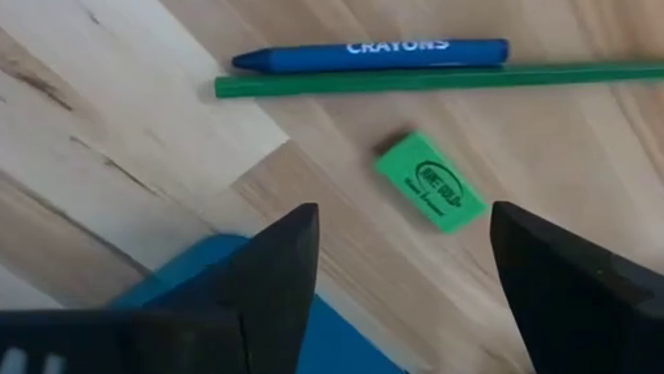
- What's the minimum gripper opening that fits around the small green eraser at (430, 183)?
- 22 mm
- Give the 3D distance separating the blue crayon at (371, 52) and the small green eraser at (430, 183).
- 54 mm
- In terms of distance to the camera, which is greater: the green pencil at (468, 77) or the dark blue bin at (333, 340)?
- the dark blue bin
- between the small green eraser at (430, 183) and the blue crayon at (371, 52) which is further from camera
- the small green eraser
